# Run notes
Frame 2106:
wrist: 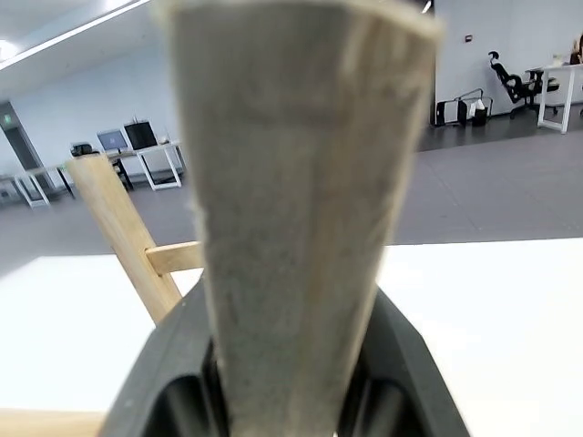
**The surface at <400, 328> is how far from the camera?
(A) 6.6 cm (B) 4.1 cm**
(A)

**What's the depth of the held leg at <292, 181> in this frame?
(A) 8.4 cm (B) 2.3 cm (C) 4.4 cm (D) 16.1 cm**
(C)

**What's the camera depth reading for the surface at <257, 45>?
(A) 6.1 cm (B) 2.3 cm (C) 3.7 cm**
(C)

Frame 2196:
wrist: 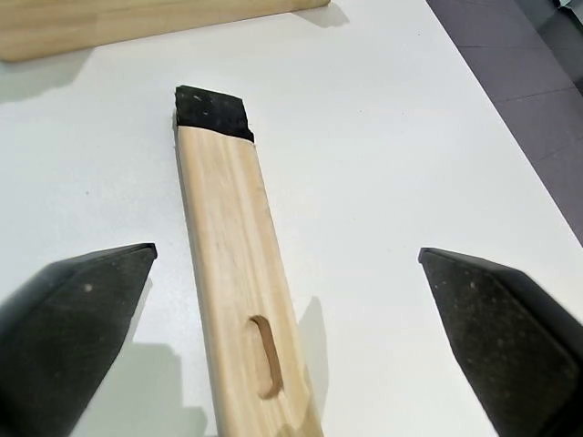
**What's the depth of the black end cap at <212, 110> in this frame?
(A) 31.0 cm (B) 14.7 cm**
(B)

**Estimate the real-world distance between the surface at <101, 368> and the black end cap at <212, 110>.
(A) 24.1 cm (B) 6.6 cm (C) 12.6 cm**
(C)

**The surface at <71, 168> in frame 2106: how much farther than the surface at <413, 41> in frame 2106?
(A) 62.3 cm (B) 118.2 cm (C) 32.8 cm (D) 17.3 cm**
(D)

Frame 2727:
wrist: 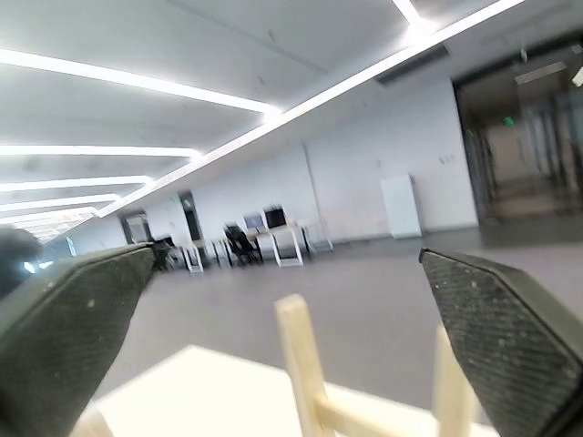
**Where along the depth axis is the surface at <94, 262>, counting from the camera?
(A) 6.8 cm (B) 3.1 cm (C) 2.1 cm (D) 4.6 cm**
(A)

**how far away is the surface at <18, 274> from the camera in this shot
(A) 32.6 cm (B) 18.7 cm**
(B)

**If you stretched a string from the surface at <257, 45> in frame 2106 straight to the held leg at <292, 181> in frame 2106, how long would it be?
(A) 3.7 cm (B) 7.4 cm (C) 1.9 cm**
(C)

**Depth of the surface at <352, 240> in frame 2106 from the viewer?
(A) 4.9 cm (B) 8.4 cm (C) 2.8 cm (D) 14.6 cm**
(A)

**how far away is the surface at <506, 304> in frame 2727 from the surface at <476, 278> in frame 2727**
1.0 cm

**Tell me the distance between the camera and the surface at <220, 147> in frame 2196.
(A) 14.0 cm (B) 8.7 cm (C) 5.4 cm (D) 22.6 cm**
(A)

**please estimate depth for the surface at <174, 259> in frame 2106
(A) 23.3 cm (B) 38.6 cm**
(A)

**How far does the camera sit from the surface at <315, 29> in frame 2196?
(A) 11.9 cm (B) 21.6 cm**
(B)

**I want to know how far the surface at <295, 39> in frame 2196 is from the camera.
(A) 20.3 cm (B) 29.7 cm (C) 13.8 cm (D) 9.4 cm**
(A)

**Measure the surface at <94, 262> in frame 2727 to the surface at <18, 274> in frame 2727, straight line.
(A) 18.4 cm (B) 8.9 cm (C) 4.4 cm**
(A)

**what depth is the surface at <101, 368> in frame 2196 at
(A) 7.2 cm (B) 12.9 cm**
(A)

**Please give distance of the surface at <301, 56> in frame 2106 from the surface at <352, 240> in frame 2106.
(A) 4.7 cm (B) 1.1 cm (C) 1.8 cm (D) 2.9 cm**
(D)

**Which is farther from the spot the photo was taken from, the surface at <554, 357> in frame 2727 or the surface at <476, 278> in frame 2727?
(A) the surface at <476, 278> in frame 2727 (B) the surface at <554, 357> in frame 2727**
(A)

